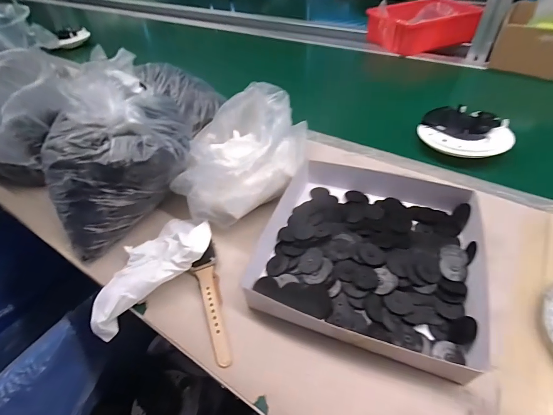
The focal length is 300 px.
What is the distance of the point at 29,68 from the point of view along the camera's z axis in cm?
39.5

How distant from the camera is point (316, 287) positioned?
1.010 feet

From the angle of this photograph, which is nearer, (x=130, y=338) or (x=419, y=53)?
(x=130, y=338)

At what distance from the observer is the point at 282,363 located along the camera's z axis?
270 millimetres

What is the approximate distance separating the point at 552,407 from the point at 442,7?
0.933 meters

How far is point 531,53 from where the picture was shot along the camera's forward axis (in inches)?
24.75

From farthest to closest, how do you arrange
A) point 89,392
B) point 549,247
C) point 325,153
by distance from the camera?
point 89,392 > point 325,153 > point 549,247

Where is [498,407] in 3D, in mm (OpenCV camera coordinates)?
(177, 159, 240)

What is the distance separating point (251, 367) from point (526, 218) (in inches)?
14.03

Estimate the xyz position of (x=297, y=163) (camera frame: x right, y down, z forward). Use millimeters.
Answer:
(28, -60, 411)

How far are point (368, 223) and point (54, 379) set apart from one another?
557mm

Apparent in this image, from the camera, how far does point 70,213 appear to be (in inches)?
13.67

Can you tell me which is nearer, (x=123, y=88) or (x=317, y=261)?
(x=317, y=261)

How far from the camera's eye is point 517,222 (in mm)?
354

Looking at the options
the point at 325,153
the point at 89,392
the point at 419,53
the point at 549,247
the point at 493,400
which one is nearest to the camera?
the point at 493,400

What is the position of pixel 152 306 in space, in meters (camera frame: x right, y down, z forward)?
(-0.130, 0.104, 0.316)

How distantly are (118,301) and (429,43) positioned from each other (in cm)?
82.9

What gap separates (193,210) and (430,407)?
302 millimetres

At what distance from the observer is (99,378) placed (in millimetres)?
575

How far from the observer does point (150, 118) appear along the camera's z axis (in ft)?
1.210

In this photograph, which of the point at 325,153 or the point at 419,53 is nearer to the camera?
the point at 325,153

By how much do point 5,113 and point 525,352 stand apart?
1.924 feet

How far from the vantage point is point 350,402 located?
0.790 feet
